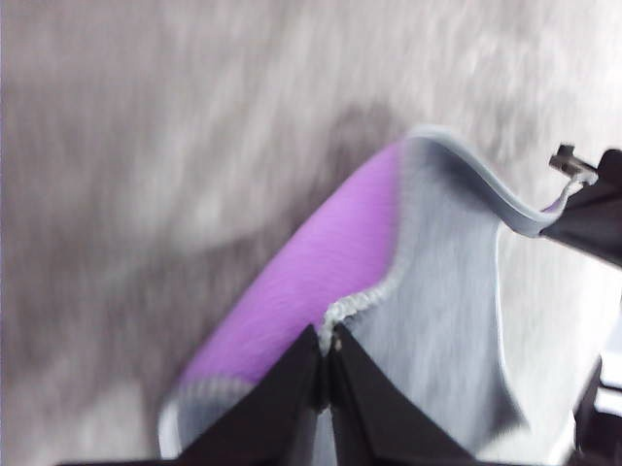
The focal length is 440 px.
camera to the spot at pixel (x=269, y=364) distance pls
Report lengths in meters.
0.125m.
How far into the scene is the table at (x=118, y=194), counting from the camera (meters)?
0.108m.
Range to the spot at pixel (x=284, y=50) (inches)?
5.7in.
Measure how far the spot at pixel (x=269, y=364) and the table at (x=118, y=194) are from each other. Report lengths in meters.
0.061m.
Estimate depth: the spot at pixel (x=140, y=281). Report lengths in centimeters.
11.4cm.
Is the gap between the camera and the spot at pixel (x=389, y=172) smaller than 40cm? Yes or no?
Yes.
